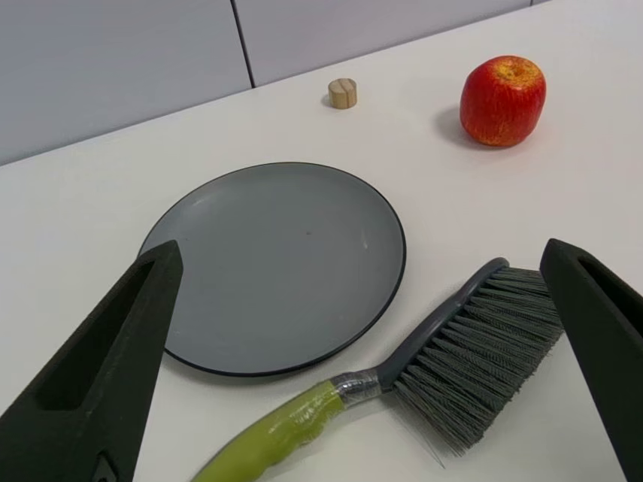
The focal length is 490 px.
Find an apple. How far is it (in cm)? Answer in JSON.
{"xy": [502, 96], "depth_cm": 44.0}
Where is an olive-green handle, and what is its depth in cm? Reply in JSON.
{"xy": [289, 427], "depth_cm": 30.1}
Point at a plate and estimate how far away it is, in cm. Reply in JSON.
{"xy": [285, 230], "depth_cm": 43.0}
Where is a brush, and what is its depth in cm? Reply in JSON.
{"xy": [456, 371], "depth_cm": 30.5}
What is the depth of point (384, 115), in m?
0.542
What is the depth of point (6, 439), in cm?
6.8
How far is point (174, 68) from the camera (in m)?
0.563
